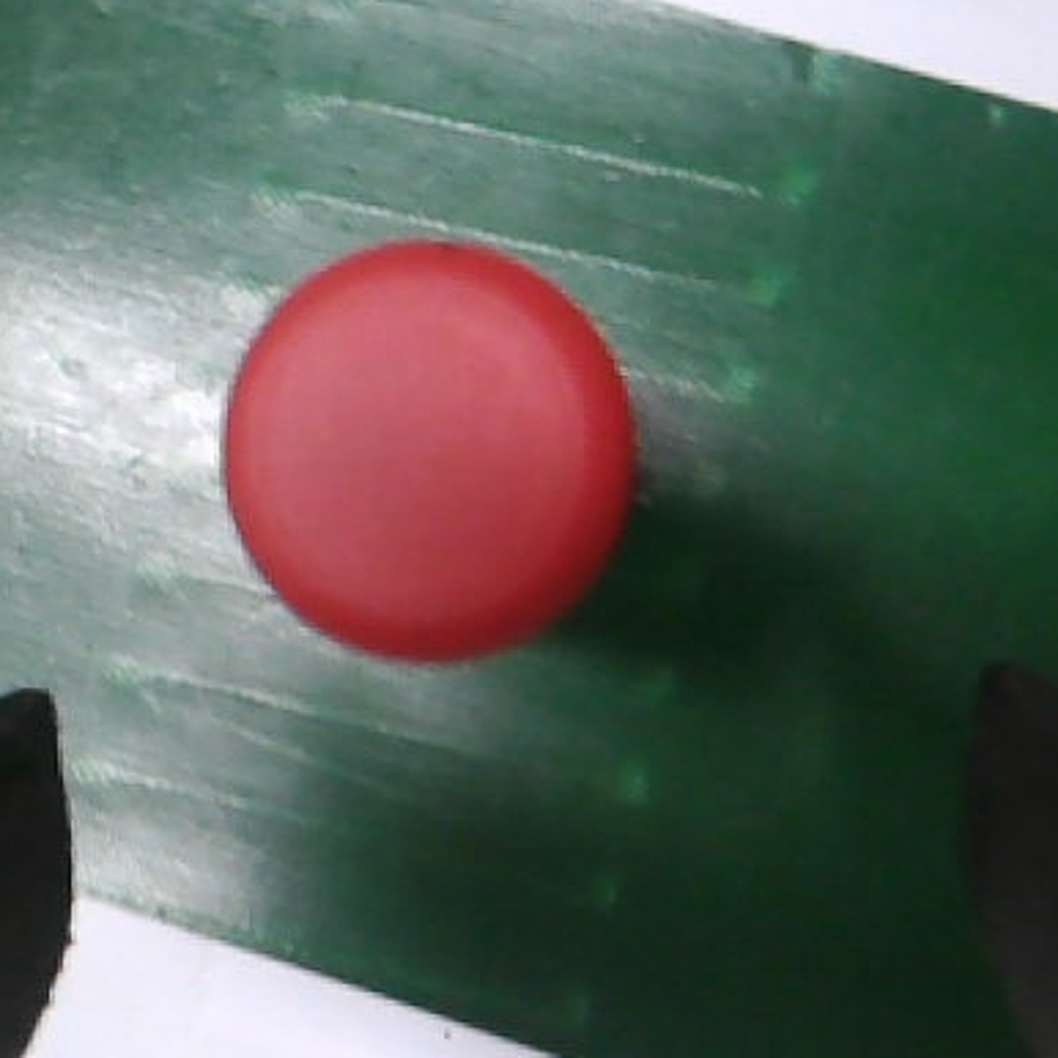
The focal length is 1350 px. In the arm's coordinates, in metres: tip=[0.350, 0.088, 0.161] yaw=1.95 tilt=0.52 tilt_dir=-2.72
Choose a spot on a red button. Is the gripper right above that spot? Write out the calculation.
Red button: at (428, 426)
Spot straight below the gripper: (555, 723)
Offset right in the picture ≈ -0.009 m
Offset up in the picture ≈ 0.029 m
Picture right, in the arm's axes = (cos(yaw), sin(yaw)) = (cos(1.95), sin(1.95)) = (-0.370, 0.929)
Picture up, in the arm's axes = (-sin(yaw), cos(yaw)) = (-0.929, -0.370)
Move = offset right · picture right + offset up · picture up = -0.009 · (-0.370, 0.929) + 0.029 · (-0.929, -0.370) = (-0.024, -0.019) m
Goal = tip + move = (0.350, 0.088) + (-0.024, -0.019) = (0.326, 0.069) m
Length of the move = √((-0.024)² + (-0.019)²) = 0.031 m
Lined up (within 0.02 m)? 0.031 ≥ 0.02, so no
